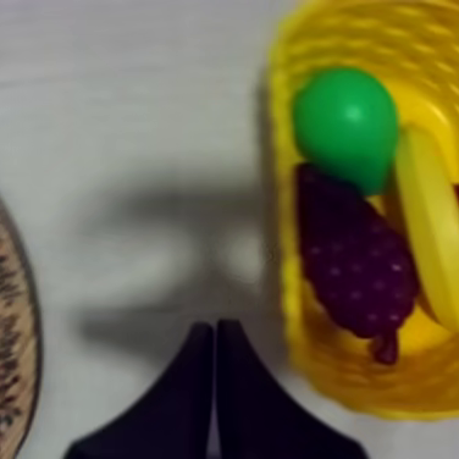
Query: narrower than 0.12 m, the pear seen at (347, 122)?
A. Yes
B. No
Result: A
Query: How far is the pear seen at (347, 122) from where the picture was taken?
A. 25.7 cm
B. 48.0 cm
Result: A
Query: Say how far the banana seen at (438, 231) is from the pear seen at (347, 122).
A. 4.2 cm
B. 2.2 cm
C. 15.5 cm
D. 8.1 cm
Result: D
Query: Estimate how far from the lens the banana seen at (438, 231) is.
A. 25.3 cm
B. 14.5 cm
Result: A
